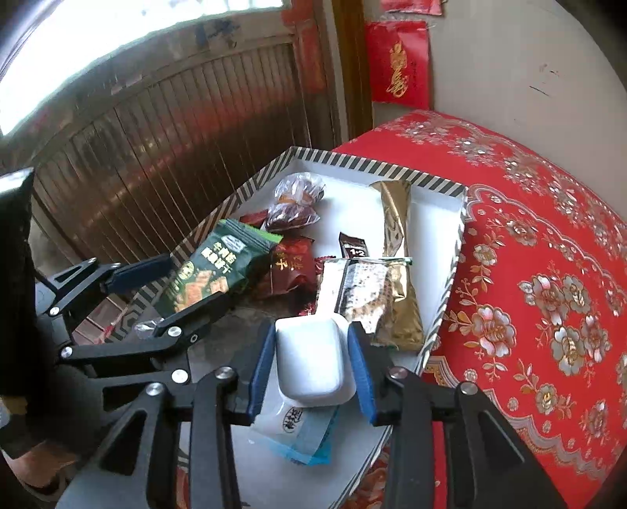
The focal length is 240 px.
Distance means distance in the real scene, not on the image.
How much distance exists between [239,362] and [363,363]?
45mm

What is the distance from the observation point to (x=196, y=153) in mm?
395

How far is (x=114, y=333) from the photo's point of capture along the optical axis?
0.162m

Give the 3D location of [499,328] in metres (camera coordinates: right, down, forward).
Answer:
(0.156, 0.053, 0.149)

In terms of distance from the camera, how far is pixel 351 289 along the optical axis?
0.471ft

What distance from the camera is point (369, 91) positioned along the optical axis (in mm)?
549

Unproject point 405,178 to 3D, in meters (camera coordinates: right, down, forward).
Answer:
(0.102, -0.093, 0.236)

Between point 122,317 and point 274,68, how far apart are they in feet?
1.752

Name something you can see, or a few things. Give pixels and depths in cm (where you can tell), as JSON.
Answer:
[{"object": "small dark sachet", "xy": [353, 244], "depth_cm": 21.5}, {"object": "speckled clear-wrapped bar", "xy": [365, 289]}, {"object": "long gold packet", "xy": [398, 266], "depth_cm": 15.9}, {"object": "red floral cloth", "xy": [541, 273]}, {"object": "striped-rim box", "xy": [434, 261], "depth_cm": 19.6}, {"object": "white plastic cup", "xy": [312, 360], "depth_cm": 10.1}]

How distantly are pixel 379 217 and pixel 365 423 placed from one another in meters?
0.189

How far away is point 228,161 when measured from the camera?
1.500ft

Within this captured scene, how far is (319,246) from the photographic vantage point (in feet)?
0.741

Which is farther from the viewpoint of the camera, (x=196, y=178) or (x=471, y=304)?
(x=196, y=178)

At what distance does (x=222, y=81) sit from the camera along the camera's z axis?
341 millimetres

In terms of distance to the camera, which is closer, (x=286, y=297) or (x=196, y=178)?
(x=286, y=297)

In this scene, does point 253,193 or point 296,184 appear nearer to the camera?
point 296,184

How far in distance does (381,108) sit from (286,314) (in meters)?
0.680

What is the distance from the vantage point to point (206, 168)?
42.9cm
